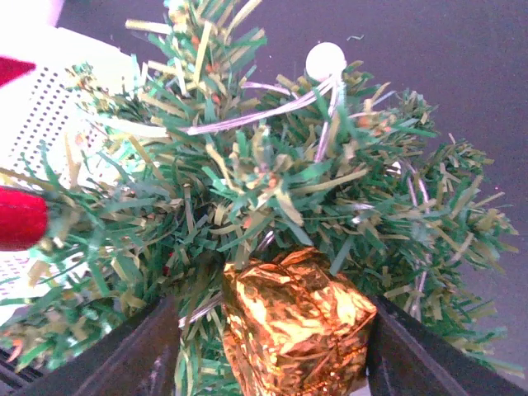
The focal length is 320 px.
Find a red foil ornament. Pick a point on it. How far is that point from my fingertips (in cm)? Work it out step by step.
Where the fingertips would meet: pixel (270, 311), depth: about 9.6 cm
Red foil ornament: pixel (22, 209), depth: about 5.6 cm
Forward = object depth - fingertip depth = 5.6 - 9.6 = -4.0 cm
Right of the fingertips: about -4.5 cm
Down from the fingertips: about -3.1 cm
Straight-line distance = sqrt(forward^2 + right^2 + down^2) = sqrt((-4.0)^2 + (-4.5)^2 + (-3.1)^2) = 6.8 cm
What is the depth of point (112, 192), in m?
0.077
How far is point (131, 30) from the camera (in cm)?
55.4
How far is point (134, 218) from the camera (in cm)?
8.0
